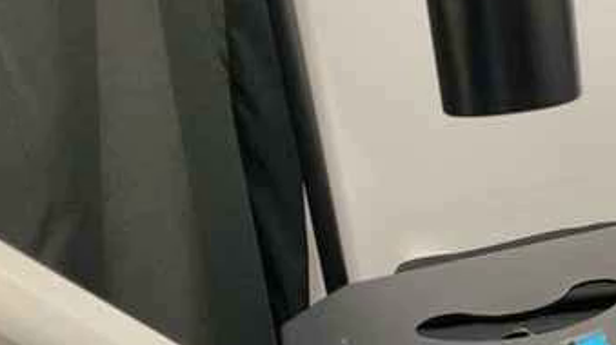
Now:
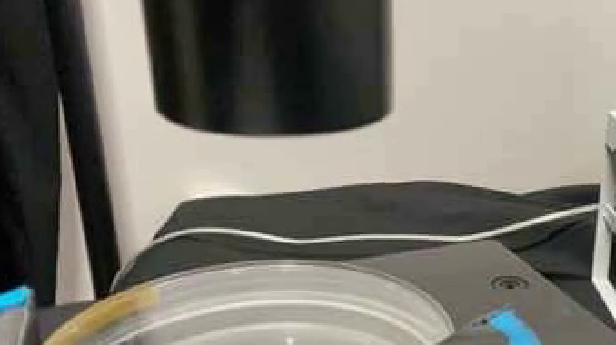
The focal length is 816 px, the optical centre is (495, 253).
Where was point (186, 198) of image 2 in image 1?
[402, 261]
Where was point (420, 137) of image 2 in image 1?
[598, 184]
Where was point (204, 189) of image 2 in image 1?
[417, 252]
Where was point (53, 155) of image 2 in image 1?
[302, 235]
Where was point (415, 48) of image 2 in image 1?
[586, 106]
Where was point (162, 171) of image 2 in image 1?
[385, 239]
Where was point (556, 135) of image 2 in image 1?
out of view
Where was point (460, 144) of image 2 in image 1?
out of view
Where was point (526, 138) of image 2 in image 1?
out of view
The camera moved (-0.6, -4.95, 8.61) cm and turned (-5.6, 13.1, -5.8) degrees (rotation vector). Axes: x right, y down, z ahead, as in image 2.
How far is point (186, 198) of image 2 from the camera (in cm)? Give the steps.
Match in image 1: (402, 261)
Lens distortion: small
With the camera's turn undone = (402, 261) rotated by (5.6, -13.1, 5.8) degrees = (208, 159)
Parallax in y = 159 − 198 = -39 px
Pixels from centre = 159 − 253 = -94 px
Depth = (focal length × move down − pixels from centre × move ahead) ÷ parallax = (816 × (-4.95) − (-94) × 8.61) ÷ (-39) = (-4039.2 − (-809.34)) ÷ (-39) = -3229.86 ÷ (-39) = 82.8 cm
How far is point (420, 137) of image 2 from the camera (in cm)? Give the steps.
Match in image 1: (598, 184)
Lens distortion: small
With the camera's turn undone = (598, 184) rotated by (5.6, -13.1, 5.8) degrees = (421, 104)
Parallax in y = 104 − 137 = -33 px
Pixels from centre = 104 − 253 = -149 px
Depth = (focal length × move down − pixels from centre × move ahead) ÷ parallax = (816 × (-4.95) − (-149) × 8.61) ÷ (-33) = (-4039.2 − (-1282.89)) ÷ (-33) = -2756.31 ÷ (-33) = 83.5 cm
